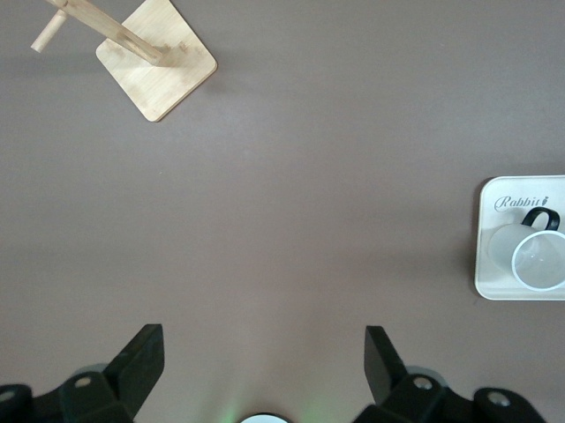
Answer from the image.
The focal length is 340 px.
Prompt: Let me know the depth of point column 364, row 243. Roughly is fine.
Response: ~62 cm

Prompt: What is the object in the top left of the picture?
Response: A wooden stand with pegs

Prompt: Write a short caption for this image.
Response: Gripper above a tabletop with household items

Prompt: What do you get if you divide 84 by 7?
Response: Dividing 84 by 7 gives 12.

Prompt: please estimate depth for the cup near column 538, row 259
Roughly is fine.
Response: ~60 cm

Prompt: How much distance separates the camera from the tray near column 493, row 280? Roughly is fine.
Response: ~61 cm

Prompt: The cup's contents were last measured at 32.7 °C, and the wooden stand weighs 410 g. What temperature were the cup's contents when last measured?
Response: The cup's contents were last measured at 32.7 °C.

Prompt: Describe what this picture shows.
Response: A robot's black gripper fingers reach in from the bottom over a plain grey-brown surface, with part of a wooden stand at the upper left and a cup on a white tray at the right.

